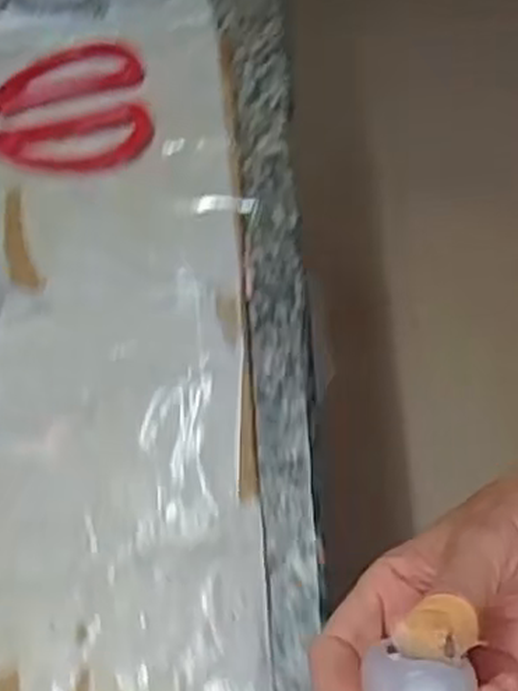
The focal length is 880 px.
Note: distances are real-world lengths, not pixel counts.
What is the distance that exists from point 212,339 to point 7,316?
102mm

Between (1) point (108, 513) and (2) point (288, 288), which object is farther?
(2) point (288, 288)

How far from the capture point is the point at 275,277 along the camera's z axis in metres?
0.465

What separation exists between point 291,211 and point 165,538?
0.195 m

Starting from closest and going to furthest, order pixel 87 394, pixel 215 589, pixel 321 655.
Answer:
pixel 321 655
pixel 215 589
pixel 87 394

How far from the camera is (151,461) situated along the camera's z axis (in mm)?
403

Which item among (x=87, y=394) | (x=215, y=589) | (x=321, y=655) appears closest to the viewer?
(x=321, y=655)

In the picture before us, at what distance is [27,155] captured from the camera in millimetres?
526

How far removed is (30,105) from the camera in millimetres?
547

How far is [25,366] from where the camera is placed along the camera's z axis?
0.444 m

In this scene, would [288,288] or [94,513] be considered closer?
[94,513]

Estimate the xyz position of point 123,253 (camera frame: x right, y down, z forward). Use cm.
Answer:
(-6.8, -4.5, 47.4)

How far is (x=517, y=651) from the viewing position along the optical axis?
29.5cm

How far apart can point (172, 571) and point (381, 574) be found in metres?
0.109

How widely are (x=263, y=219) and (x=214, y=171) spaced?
4.1cm

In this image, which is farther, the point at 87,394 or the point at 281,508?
the point at 87,394

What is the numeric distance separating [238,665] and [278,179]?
0.266 metres

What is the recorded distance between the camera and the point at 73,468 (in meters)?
0.406

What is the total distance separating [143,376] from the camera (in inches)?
16.92

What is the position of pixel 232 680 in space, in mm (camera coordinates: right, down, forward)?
(-11, 134, 341)

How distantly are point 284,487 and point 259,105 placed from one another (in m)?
0.250

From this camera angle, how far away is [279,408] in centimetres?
41.5

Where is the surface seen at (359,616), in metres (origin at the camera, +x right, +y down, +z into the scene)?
(0.034, 0.092, 0.287)
